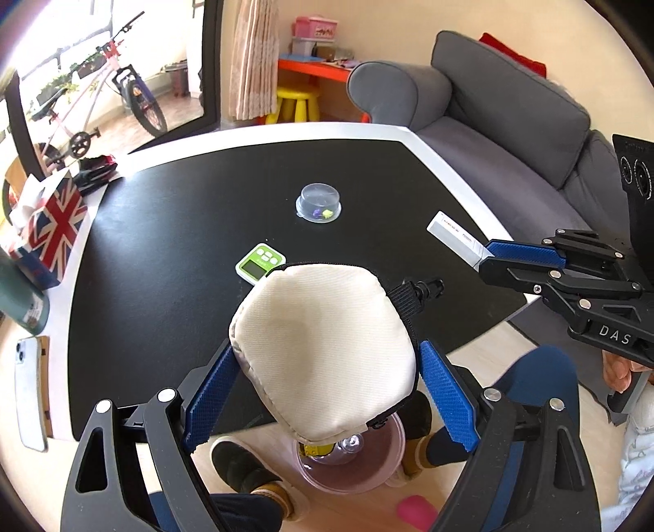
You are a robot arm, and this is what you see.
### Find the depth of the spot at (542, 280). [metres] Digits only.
0.100

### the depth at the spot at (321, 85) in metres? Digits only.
1.325

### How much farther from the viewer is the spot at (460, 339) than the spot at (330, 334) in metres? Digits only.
0.152

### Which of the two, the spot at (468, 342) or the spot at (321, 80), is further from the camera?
spot at (321, 80)

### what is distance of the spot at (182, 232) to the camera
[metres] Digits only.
0.279

